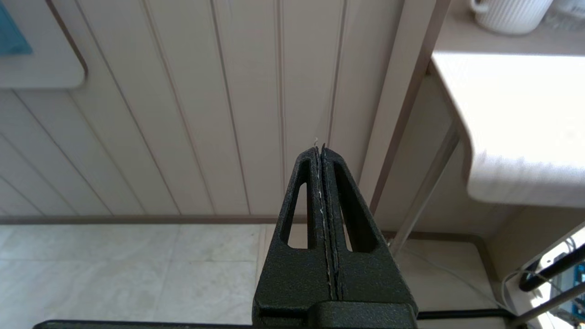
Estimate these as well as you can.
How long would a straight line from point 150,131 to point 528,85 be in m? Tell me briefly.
Close to 0.795 m.

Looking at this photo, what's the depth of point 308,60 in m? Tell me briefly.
That's 0.647 m.

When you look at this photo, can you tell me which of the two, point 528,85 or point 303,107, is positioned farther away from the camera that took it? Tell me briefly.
Point 303,107, it's more distant.

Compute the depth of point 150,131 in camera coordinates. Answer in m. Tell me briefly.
Maybe 0.791 m.

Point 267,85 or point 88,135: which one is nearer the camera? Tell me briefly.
Point 267,85 is the nearer one.

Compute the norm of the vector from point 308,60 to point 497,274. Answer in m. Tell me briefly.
My estimate is 0.913 m.

